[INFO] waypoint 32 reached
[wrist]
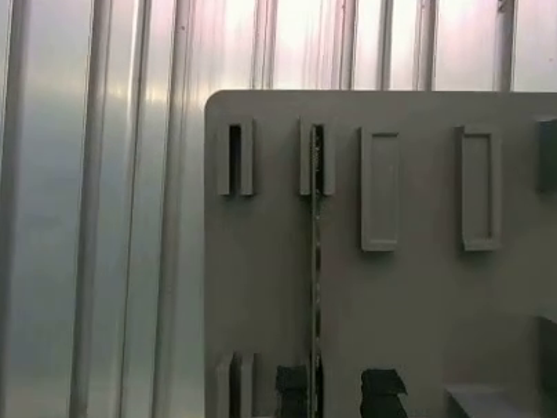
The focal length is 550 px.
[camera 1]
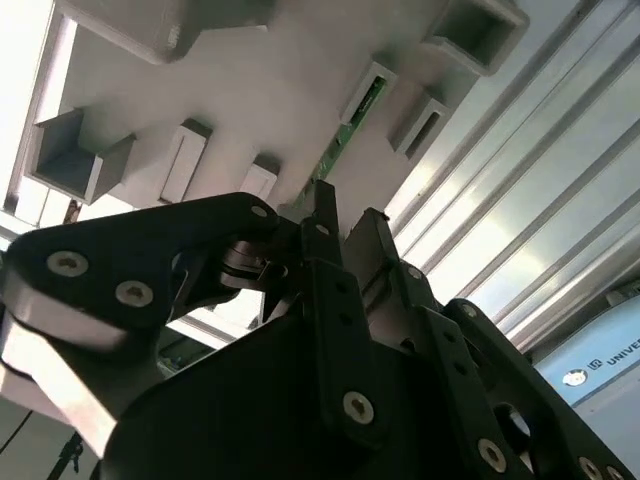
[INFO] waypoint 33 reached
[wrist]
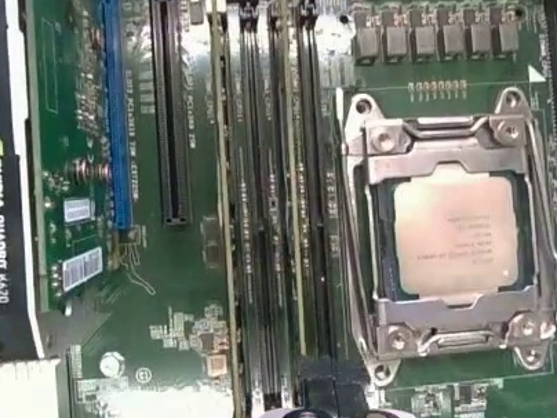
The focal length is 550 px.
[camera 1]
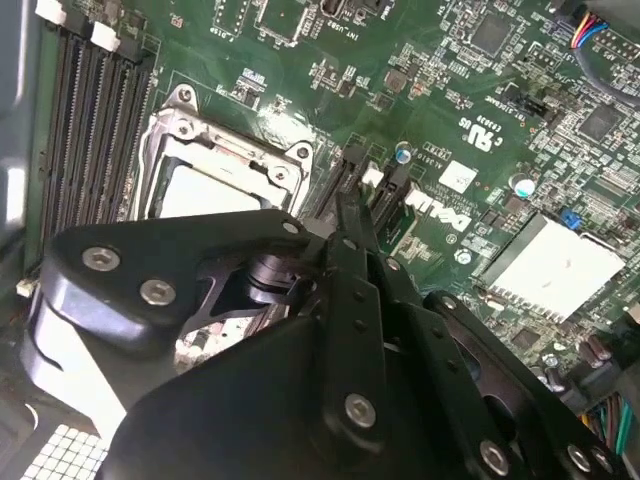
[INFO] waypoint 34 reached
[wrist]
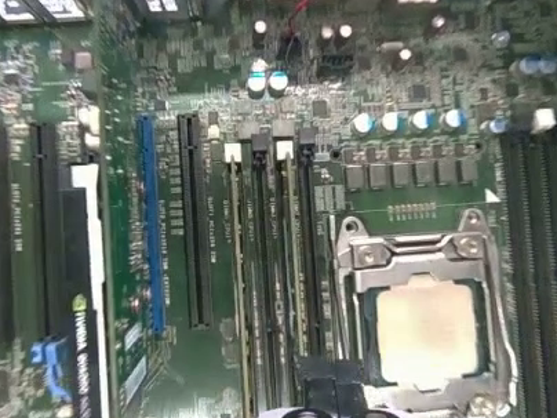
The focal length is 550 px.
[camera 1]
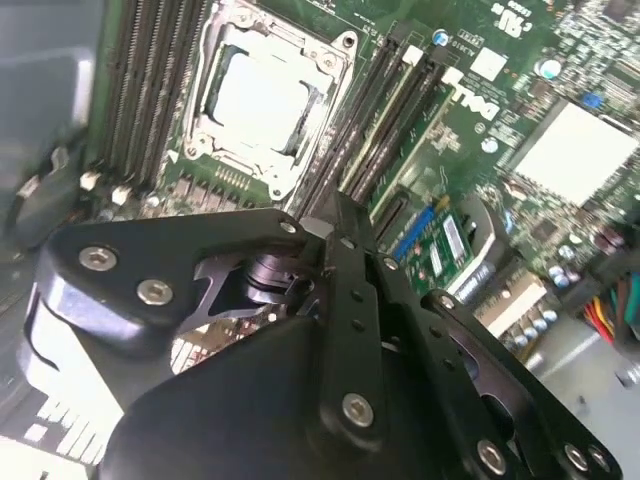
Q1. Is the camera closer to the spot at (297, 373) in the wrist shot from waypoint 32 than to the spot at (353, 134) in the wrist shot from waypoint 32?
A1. yes

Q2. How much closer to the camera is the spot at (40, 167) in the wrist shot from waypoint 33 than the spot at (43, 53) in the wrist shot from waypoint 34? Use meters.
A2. 0.116

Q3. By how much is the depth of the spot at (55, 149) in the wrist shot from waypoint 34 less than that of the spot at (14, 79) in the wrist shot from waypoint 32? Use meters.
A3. 0.035

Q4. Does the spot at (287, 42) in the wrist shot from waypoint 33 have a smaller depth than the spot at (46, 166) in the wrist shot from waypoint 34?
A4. yes

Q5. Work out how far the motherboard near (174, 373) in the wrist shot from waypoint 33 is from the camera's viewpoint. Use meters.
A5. 0.192

